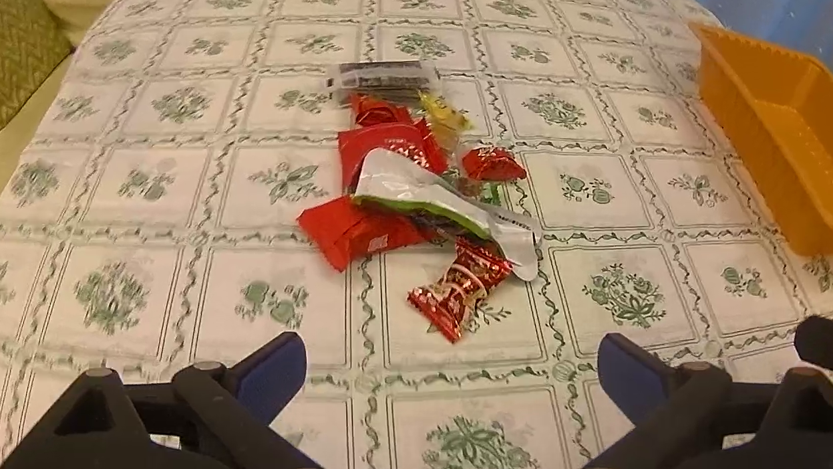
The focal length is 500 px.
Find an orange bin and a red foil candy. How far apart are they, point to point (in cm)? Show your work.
Orange bin: pixel (831, 176), depth ≈ 41.3 cm
Red foil candy: pixel (449, 303), depth ≈ 25.4 cm
Difference in the image plane ≈ 40.9 cm
Depth difference = 41.3 - 25.4 = 15.9 cm
Straight-line distance = sqrt(difference in the image plane^2 + depth difference^2) = sqrt(40.9^2 + 15.9^2) = 43.9 cm
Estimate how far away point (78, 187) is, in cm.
27.7
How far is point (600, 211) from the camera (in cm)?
33.1
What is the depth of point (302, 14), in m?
0.447
